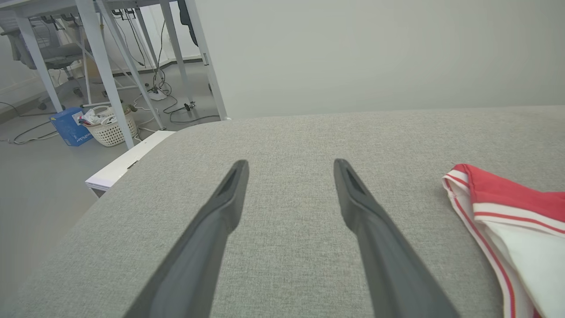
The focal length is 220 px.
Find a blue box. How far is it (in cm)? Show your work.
Pixel: (73, 131)
Edges: (64, 110), (79, 144)
Span in pixels = √((79 − 64)² + (144 − 110)²) = 37 px
Actual span ≈ 21.9 cm
Depth = focal length × actual span ÷ span in pixels = 220 × 21.9 ÷ 37 = 130.2 cm
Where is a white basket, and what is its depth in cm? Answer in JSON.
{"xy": [107, 133], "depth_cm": 118.1}
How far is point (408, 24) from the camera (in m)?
0.504
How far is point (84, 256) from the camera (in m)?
0.225
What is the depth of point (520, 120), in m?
0.330
